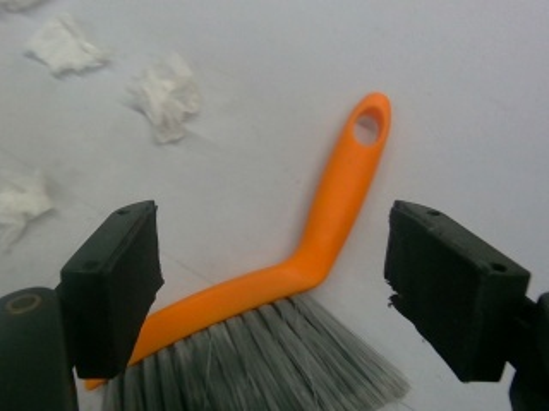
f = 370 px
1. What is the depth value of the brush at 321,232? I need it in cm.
Close to 18.1 centimetres.
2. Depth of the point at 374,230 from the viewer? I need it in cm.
It's roughly 19.9 centimetres from the lens.
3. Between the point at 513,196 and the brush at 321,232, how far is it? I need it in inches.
4.3 inches
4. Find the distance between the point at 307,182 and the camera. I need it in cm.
It's roughly 20.4 centimetres from the lens.
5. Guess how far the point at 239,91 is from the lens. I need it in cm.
Roughly 21.8 centimetres.
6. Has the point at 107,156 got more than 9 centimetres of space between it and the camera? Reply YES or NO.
YES.
